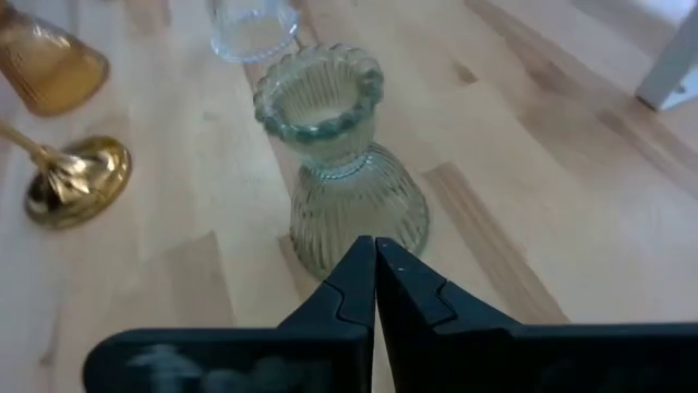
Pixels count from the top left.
How far back is the spot at (468, 54) relative to the spot at (570, 127), as seen by the camera?
Answer: Approx. 4.0 centimeters.
How far back from the lens is the spot at (352, 43)?
Answer: Approx. 25.3 centimeters.
Which is nearest the camera out of the spot at (188, 62) and the spot at (520, 192)?
Answer: The spot at (520, 192).
Given 9 centimeters, is the spot at (88, 186) nearer the camera than that?
Answer: No.
